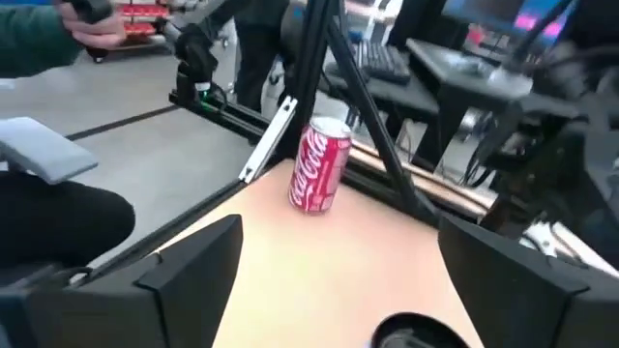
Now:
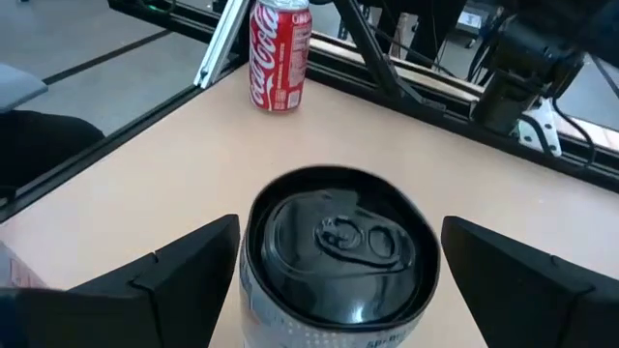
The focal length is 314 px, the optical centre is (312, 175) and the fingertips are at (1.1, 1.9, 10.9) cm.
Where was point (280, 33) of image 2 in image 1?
[327, 154]
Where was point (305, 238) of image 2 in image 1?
out of view
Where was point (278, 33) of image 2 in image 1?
[325, 153]
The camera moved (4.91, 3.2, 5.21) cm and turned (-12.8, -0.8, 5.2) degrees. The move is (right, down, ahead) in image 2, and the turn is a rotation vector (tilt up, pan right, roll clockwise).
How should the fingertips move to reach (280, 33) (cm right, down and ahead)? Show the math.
Match in image 1: (327, 154)
Lens distortion: small
Corrected for the turn = (327, 154) rotated by (12.8, 0.8, -5.2) degrees = (327, 80)
Parallax in x = 327 - 280 = 47 px
Pixels from centre = 327 - 312 = 15 px
Depth = (focal length · move right - pixels from centre · move ahead) / parallax = (314 · 4.91 - 15 · 5.21) / 47 = (1541.74 - 78.15) / 47 = 1463.59 / 47 = 31.1 cm
Right of the camera = (x - centre x) · depth / focal length = (280 - 312) · 31.1 / 314 = -3.2 cm
Down from the camera = (y - centre y) · depth / focal length = (33 - 175) · 31.1 / 314 = -14.1 cm
From the fingertips = (right, down, depth) - fingertips = (-3.2, -14.1, 31.1) - (1.1, 1.9, 10.9) = (-4.3, -16.0, 20.2) cm
Between the fingers? no
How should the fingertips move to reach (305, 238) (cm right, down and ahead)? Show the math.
Match in image 1: out of view, so can't triangulate
Depth ≈ 9.4 cm
Right of the camera = (x - centre x) · depth / focal length = (305 - 312) · 9.4 / 314 = -0.2 cm
Down from the camera = (y - centre y) · depth / focal length = (238 - 175) · 9.4 / 314 = 1.9 cm
From the fingertips = (right, down, depth) - fingertips = (-0.2, 1.9, 9.4) - (1.1, 1.9, 10.9) = (-1.3, 0.0, -1.5) cm
Between the fingers? yes
